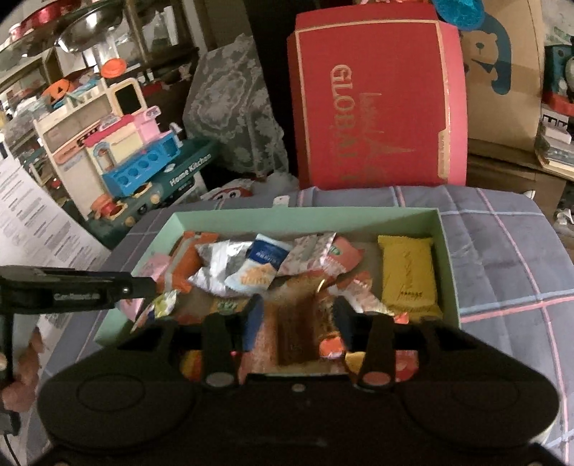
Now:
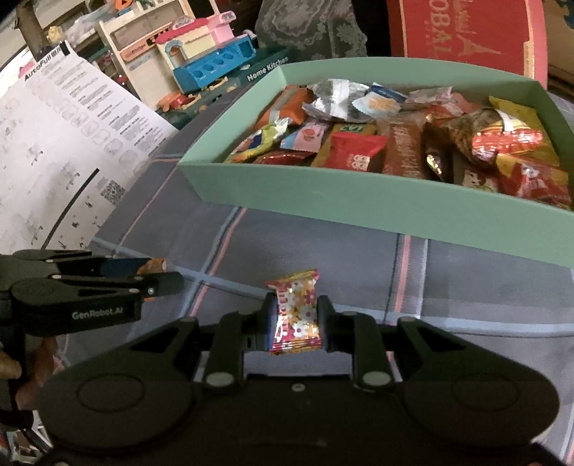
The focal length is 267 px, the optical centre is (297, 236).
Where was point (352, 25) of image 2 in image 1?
[269, 119]
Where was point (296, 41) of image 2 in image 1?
[219, 134]
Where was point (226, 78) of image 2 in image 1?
[150, 183]
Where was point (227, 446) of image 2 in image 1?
on the gripper
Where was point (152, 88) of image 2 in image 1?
[84, 191]
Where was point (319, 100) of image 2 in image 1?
[201, 271]
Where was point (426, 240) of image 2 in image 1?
hidden
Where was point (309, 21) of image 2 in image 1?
[230, 113]
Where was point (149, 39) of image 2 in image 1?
[79, 140]
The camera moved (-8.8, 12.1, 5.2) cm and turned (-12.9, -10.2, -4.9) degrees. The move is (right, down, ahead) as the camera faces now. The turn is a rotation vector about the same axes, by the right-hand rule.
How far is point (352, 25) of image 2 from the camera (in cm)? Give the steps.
Same point in image 1: (269, 119)
Lens distortion: too large to triangulate
Depth ≈ 62.6 cm
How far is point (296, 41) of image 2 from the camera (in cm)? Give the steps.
Same point in image 1: (219, 134)
Lens distortion: too large to triangulate
Depth ≈ 80.4 cm
